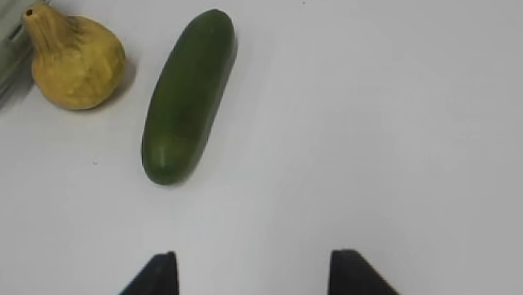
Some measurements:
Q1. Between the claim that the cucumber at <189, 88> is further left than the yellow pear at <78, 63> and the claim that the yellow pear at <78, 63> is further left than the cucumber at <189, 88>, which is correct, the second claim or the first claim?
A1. The second claim.

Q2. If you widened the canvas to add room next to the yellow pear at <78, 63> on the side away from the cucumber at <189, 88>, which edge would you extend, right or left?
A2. Left.

